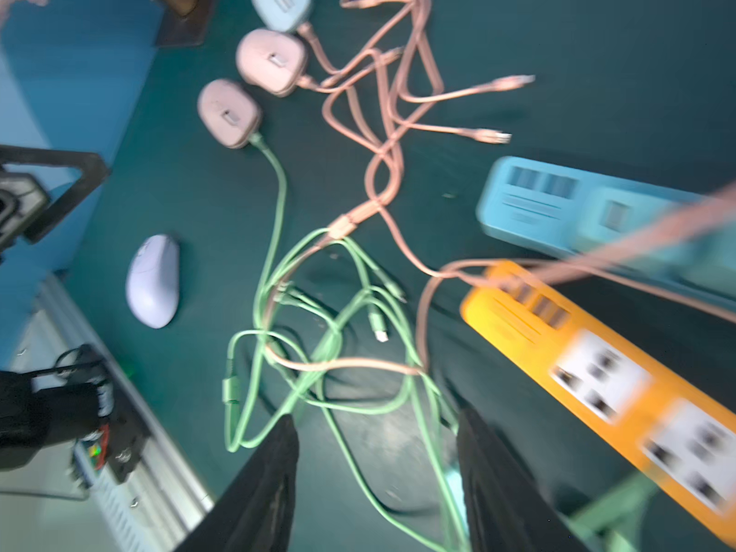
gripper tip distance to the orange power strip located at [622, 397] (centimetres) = 15.8
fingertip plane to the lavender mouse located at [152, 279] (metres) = 0.265
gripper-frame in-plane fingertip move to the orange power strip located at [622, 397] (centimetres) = right 13.7, down 5.1
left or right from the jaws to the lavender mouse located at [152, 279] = left
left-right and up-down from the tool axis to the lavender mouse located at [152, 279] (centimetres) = left 27.1, down 10.2
